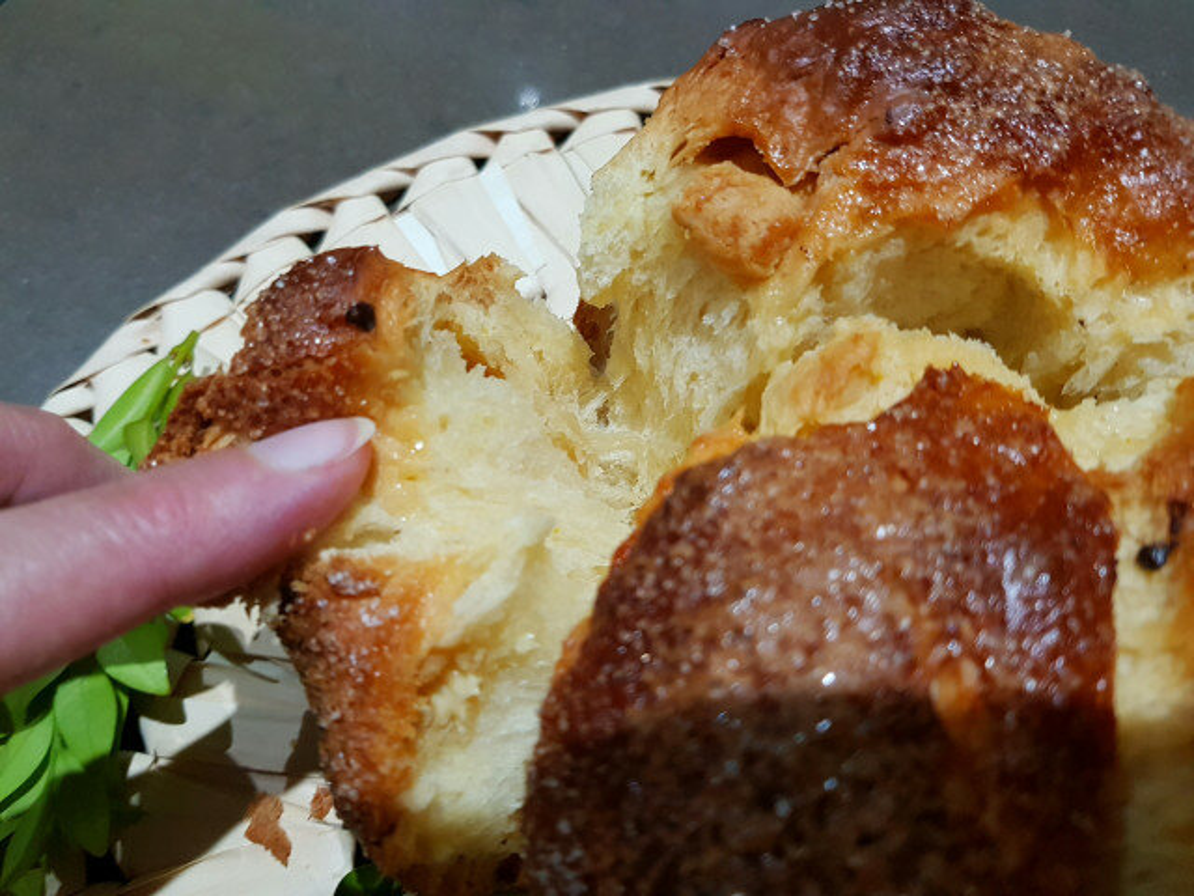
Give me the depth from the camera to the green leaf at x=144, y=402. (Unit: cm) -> 21.2 centimetres
